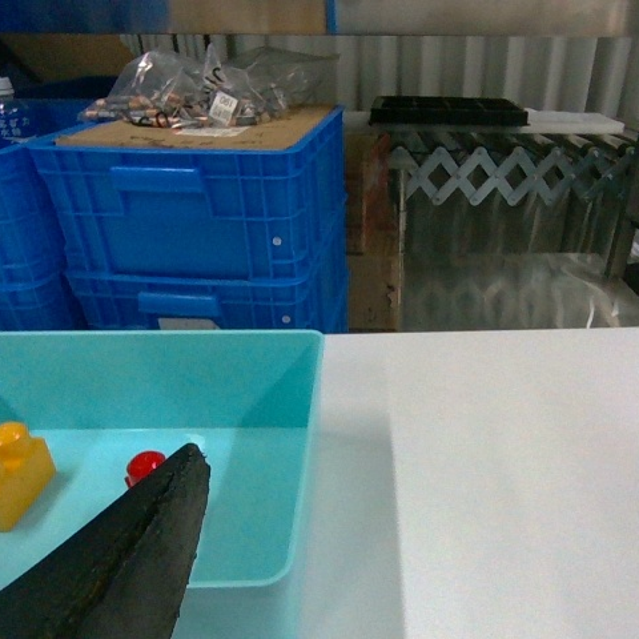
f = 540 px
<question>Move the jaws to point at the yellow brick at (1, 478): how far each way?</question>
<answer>28.0 centimeters left; 21.2 centimeters down.</answer>
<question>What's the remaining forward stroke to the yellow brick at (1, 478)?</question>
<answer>19.6 centimeters.</answer>
